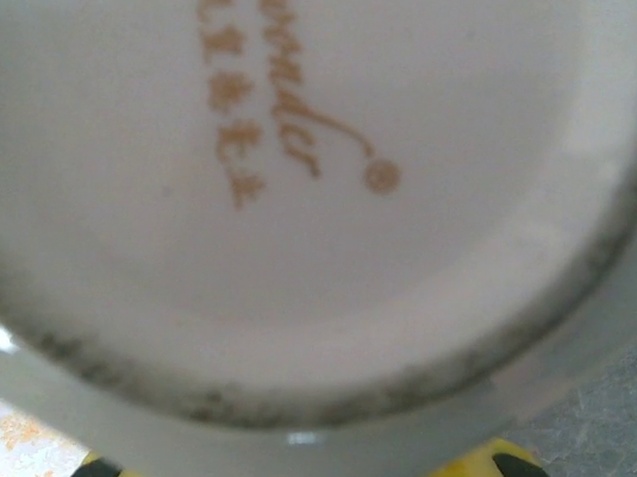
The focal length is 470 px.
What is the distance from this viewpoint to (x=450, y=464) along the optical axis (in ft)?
0.203

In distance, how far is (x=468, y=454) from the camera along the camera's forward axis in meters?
0.064

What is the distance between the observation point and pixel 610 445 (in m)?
0.439

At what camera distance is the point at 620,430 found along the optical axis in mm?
434

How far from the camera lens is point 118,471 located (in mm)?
59
